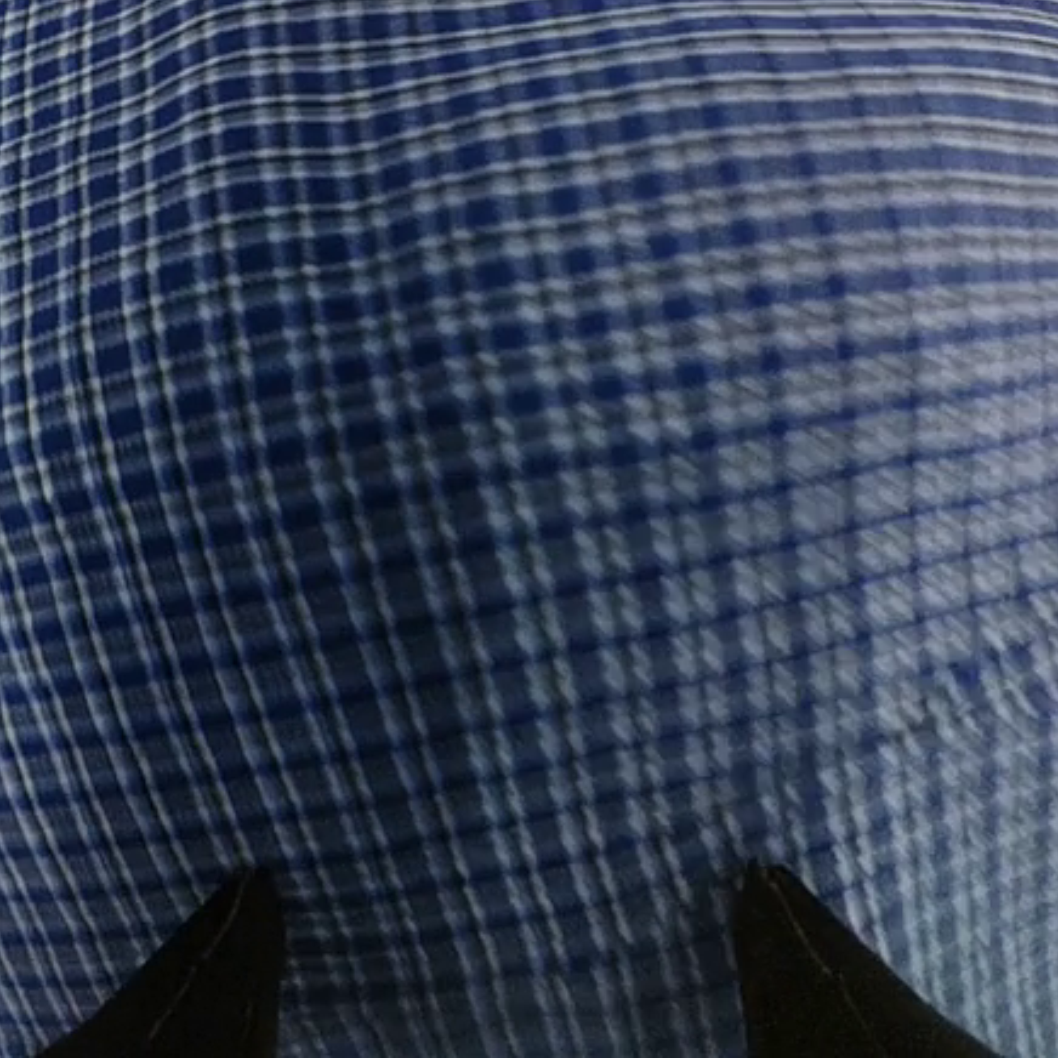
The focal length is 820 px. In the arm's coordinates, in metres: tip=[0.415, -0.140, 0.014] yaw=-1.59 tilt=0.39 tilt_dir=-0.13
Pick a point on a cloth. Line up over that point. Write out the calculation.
Cloth: at (503, 416)
Going straight down, the gripper lands at: (507, 904)
Error right in the image ≈ 0.001 m
Error up in the image ≈ 0.061 m
Image right, in the arm's axes = (cos(yaw), sin(yaw)) = (cos(-1.59), sin(-1.59)) = (-0.019, -1.000)
Image up, in the arm's axes = (-sin(yaw), cos(yaw)) = (1.000, -0.019)
Move = error right × image right + error up × image up = 0.001 × (-0.019, -1.000) + 0.061 × (1.000, -0.019) = (0.061, -0.002) m
New position = tip + move = (0.415, -0.140) + (0.061, -0.002) = (0.476, -0.142) m
Distance to move = √(0.061² + (-0.002)²) = 0.061 m
Lined up before moving (within 0.02 m)? 0.061 ≥ 0.02, so no
